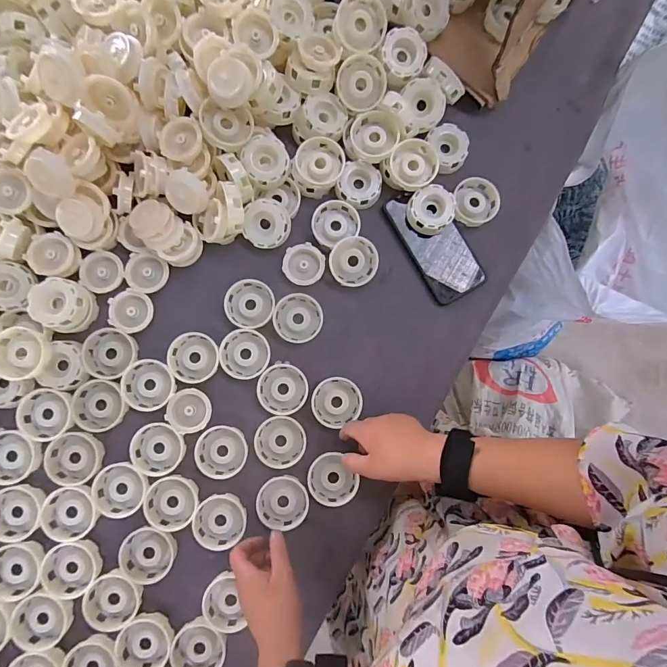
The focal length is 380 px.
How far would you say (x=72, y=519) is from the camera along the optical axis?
45.9 centimetres

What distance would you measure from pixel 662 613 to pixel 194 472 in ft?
1.439

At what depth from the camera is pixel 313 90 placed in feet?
1.565

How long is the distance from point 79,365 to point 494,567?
18.74 inches

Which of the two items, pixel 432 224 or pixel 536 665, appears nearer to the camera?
pixel 536 665

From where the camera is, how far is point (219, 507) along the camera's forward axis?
0.466m

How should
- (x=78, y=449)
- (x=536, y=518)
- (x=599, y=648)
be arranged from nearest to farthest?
(x=599, y=648), (x=536, y=518), (x=78, y=449)

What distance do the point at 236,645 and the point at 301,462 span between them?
260 millimetres

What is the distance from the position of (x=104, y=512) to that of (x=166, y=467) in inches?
3.29

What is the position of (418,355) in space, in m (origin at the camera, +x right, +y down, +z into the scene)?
(0.111, 0.029, 0.500)

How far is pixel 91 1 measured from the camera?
0.430 metres

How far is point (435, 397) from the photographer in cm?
49.1

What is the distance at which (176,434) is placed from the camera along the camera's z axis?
18.35 inches

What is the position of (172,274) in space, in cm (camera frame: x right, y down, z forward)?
(-20.4, -7.5, 49.0)

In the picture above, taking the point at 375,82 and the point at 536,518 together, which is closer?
the point at 536,518

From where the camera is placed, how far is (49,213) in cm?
46.7

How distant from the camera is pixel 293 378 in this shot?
0.493 meters

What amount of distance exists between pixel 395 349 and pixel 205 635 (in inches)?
16.24

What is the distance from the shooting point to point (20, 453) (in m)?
0.462

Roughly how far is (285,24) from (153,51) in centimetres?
15.9

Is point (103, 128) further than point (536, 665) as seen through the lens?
Yes

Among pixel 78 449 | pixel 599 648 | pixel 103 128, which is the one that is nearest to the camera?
pixel 599 648

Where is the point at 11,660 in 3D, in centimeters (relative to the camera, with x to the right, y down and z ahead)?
(-36.7, 37.3, 44.0)
